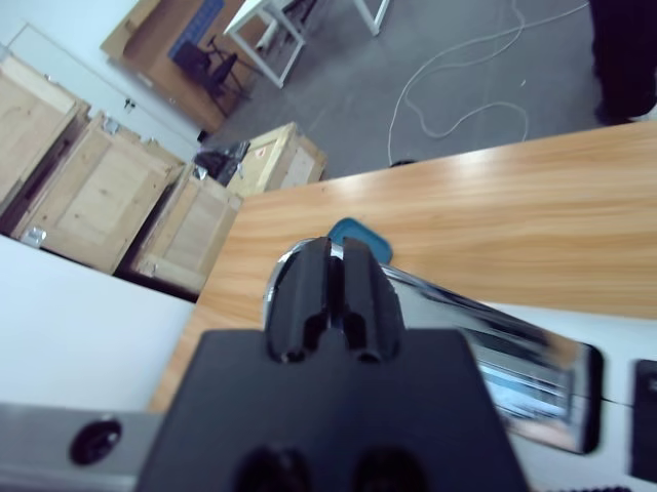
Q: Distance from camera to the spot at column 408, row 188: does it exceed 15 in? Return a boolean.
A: true
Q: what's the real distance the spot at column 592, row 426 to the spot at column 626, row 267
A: Best guess: 11.1 in.
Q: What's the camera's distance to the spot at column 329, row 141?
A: Estimated at 89.9 in.
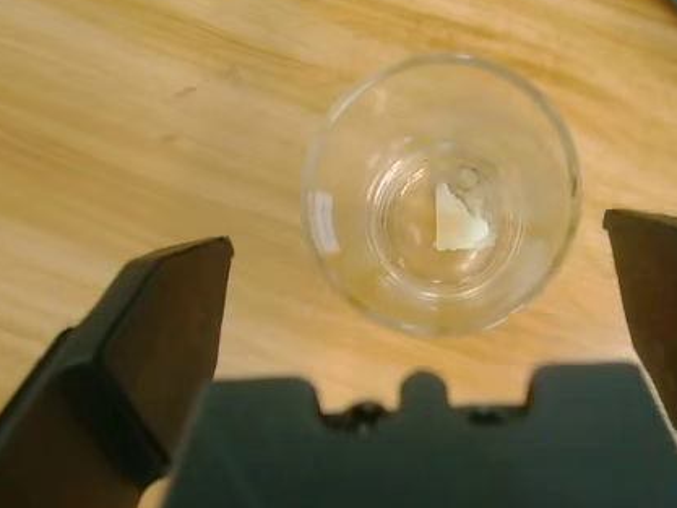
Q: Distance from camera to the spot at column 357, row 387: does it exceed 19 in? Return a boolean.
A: false
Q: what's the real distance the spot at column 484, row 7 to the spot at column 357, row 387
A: Best guess: 6.8 in.
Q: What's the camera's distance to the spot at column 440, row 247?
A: Estimated at 7.9 in.
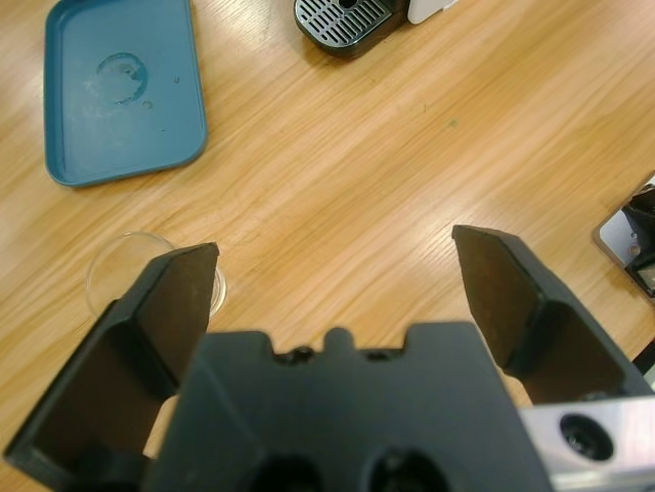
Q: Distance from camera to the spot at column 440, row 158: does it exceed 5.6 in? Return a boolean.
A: true
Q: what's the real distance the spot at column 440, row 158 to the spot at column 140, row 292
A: Best guess: 11.7 in.
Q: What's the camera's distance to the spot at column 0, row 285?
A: Estimated at 11.9 in.
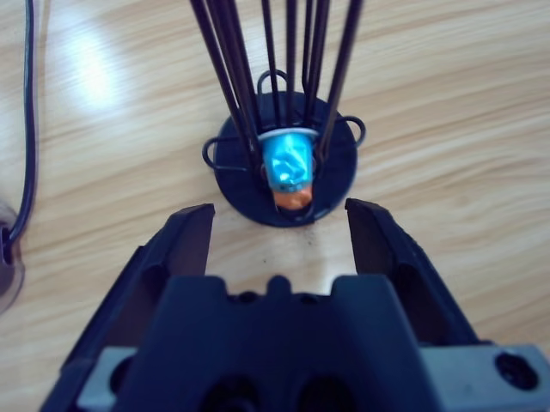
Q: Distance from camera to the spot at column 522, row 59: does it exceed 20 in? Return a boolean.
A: false
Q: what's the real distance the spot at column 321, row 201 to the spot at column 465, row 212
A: Best guess: 4.3 in.
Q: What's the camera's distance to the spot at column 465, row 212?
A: Estimated at 7.5 in.
